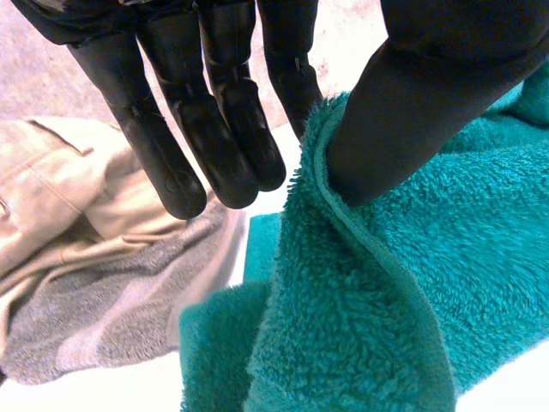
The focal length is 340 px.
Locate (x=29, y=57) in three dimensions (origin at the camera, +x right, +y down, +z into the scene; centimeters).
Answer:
(-37.7, -23.2, 51.2)

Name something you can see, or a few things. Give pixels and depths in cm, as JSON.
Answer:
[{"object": "grey cloth", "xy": [111, 318], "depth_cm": 24.1}]

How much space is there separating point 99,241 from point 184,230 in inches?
2.90

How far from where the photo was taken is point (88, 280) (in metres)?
0.287

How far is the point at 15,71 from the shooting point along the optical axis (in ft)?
1.674

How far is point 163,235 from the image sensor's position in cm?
31.3

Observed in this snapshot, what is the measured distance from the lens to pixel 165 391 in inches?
7.70

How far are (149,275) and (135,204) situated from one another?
0.209 feet

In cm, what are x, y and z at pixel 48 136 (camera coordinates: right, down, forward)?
(-17.5, -5.5, 25.7)

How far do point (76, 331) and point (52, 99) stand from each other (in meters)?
0.450

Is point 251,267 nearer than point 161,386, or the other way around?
point 161,386

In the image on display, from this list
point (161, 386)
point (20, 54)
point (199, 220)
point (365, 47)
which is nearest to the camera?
point (161, 386)

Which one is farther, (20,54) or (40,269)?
(20,54)

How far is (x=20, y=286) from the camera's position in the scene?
266 mm

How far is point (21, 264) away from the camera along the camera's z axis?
0.265 meters

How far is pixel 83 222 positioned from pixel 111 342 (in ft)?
0.368

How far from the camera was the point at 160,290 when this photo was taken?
0.877 ft

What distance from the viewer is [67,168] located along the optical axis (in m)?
0.253
